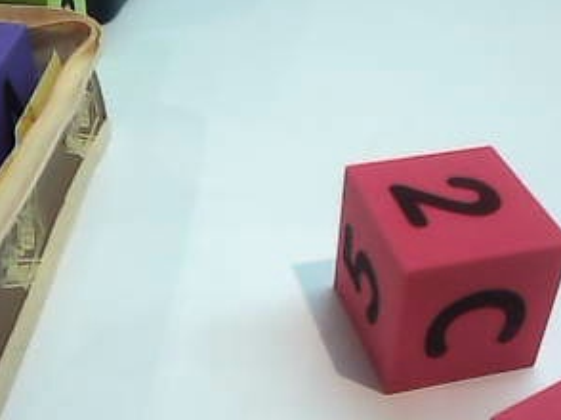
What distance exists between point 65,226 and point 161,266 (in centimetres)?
4.0

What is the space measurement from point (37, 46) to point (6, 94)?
37 mm

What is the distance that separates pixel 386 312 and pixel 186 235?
0.313 ft

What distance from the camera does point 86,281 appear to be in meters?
0.297

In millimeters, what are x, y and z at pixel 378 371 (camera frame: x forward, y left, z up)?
(265, -30, -49)

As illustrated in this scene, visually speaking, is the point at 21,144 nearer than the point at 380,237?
No

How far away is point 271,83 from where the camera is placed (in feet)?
1.335

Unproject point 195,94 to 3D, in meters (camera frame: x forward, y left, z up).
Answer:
(0.396, 0.039, 0.053)

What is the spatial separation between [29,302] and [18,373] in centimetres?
2.6

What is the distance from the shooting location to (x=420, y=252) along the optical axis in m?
0.235

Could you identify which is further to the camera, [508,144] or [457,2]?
[457,2]

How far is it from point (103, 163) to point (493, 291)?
0.573 ft

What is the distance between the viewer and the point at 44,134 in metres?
0.286

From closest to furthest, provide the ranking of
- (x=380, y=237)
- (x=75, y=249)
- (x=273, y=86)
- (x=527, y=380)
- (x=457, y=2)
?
(x=380, y=237)
(x=527, y=380)
(x=75, y=249)
(x=273, y=86)
(x=457, y=2)

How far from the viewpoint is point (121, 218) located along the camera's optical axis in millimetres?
324

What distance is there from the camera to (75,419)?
9.89 inches

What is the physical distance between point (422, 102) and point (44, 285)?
0.194 m

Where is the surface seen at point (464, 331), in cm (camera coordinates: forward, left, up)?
(25.3, -5.4, -3.5)

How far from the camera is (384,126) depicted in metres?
0.380

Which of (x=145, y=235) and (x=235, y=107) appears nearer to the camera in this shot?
(x=145, y=235)

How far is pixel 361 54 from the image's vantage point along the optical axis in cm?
43.3

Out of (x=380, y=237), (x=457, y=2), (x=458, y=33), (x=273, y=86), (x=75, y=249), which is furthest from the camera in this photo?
(x=457, y=2)

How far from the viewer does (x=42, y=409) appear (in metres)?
0.253
